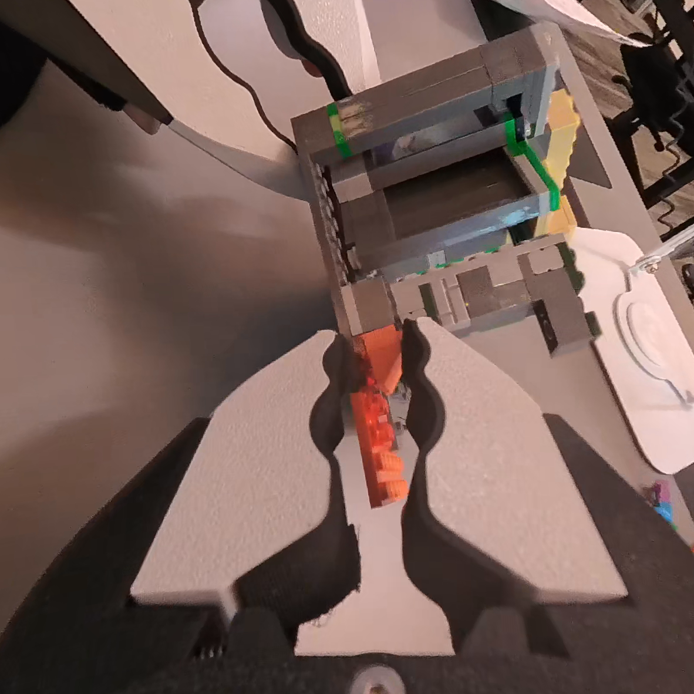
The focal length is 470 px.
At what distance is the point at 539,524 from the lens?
2.73 inches

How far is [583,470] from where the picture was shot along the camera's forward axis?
7.8 centimetres

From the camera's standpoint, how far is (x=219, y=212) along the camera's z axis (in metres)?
0.247

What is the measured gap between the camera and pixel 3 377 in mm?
173

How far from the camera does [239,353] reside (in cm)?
22.0

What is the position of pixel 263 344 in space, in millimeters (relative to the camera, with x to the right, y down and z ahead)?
(-39, -1, 228)

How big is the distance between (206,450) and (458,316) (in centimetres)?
9.1

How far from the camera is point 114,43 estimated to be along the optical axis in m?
0.141

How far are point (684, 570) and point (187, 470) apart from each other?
0.078 metres

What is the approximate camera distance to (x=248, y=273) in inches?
9.49

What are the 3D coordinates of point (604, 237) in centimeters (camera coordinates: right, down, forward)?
(25.4, -10.7, 45.5)

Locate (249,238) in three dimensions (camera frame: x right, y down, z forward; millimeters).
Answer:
(-50, -55, 250)

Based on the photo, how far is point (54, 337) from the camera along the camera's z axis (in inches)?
7.35

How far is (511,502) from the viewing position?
0.240 ft
